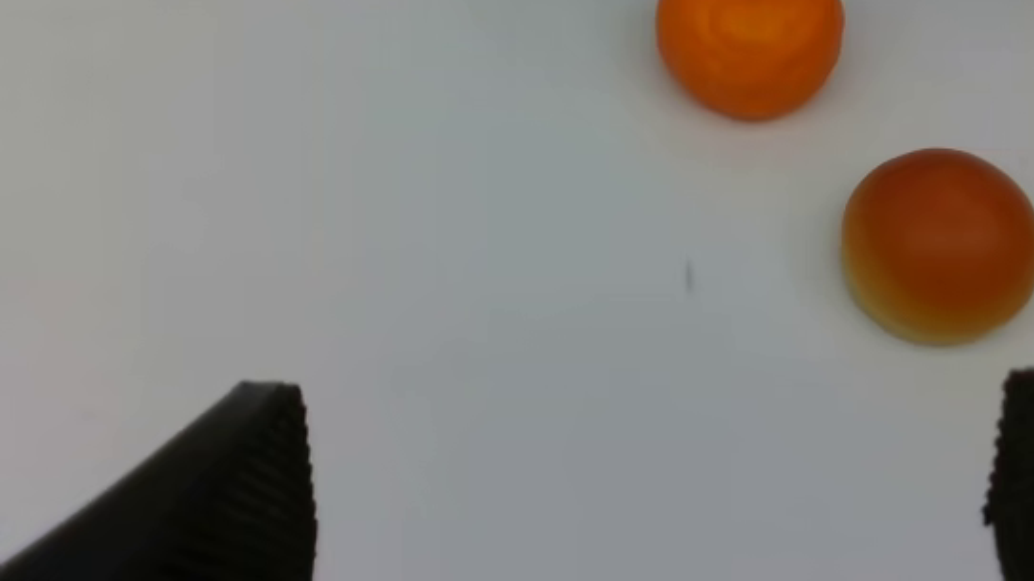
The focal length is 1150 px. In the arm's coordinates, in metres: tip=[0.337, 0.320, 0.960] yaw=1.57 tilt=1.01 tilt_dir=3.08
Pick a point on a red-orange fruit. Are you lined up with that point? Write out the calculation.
Red-orange fruit: pixel (943, 244)
Spot straight below the gripper: below the image
Error right in the image ≈ 0.116 m
Error up in the image ≈ 0.127 m
Image right, in the arm's axes = (cos(yaw), sin(yaw)) = (cos(1.57), sin(1.57)) = (0.001, 1.000)
Image up, in the arm's axes = (-sin(yaw), cos(yaw)) = (-1.000, 0.001)
Move = error right × image right + error up × image up = 0.116 × (0.001, 1.000) + 0.127 × (-1.000, 0.001) = (-0.127, 0.116) m
Target = tip + move = (0.337, 0.320) + (-0.127, 0.116) = (0.210, 0.436) m
Distance to move = √((-0.127)² + 0.116²) = 0.172 m
Lined up (within 0.02 m)? 0.172 ≥ 0.02, so no
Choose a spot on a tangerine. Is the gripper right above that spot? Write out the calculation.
Tangerine: pixel (747, 27)
Spot straight below the gripper: below the image
Error right in the image ≈ 0.063 m
Error up in the image ≈ 0.219 m
Image right, in the arm's axes = (cos(yaw), sin(yaw)) = (cos(1.57), sin(1.57)) = (0.001, 1.000)
Image up, in the arm's axes = (-sin(yaw), cos(yaw)) = (-1.000, 0.001)
Move = error right × image right + error up × image up = 0.063 × (0.001, 1.000) + 0.219 × (-1.000, 0.001) = (-0.219, 0.063) m
Target = tip + move = (0.337, 0.320) + (-0.219, 0.063) = (0.118, 0.383) m
Distance to move = √((-0.219)² + 0.063²) = 0.228 m
Lined up (within 0.02 m)? 0.228 ≥ 0.02, so no
